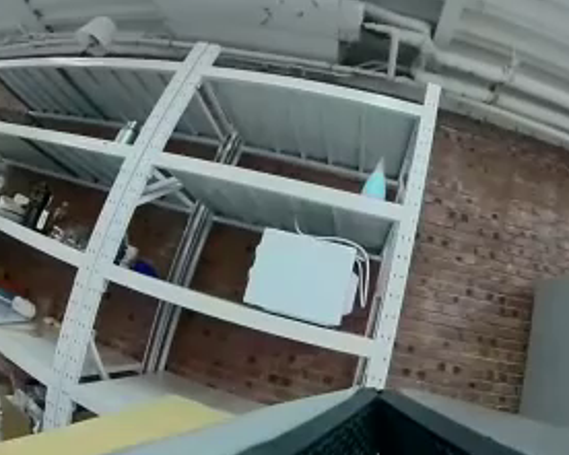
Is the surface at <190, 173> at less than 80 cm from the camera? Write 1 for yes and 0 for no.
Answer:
0
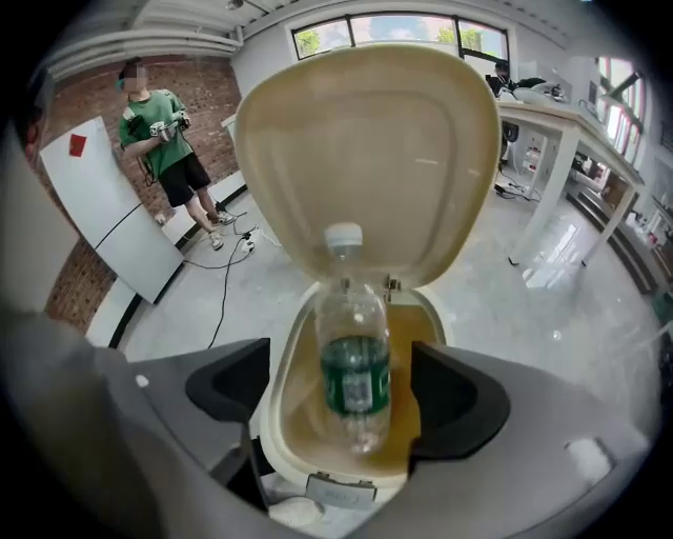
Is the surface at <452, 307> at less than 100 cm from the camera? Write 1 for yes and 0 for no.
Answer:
1
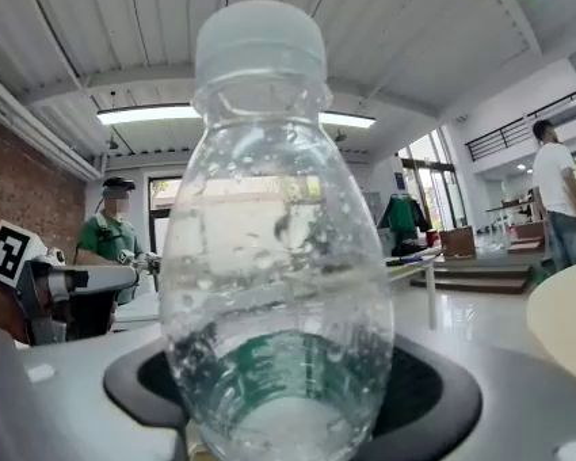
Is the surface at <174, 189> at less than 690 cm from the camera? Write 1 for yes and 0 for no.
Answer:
1
